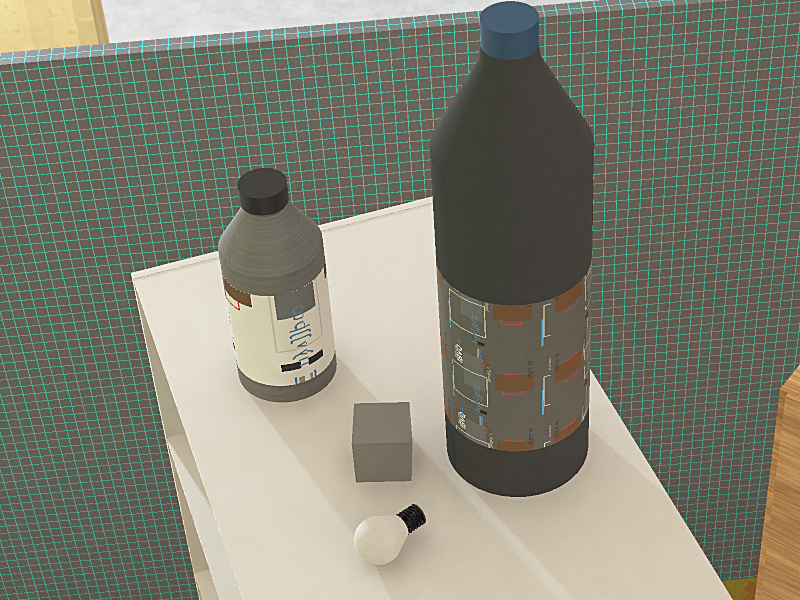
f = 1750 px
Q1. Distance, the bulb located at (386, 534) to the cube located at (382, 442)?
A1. The distance from the bulb located at (386, 534) to the cube located at (382, 442) is 6.6 cm.

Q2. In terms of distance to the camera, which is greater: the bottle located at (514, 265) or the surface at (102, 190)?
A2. Of the bottle located at (514, 265) and the surface at (102, 190), the more remote from the camera is the surface at (102, 190).

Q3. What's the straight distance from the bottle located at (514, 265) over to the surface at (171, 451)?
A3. The segment joining the bottle located at (514, 265) and the surface at (171, 451) has a length of 47.4 cm.

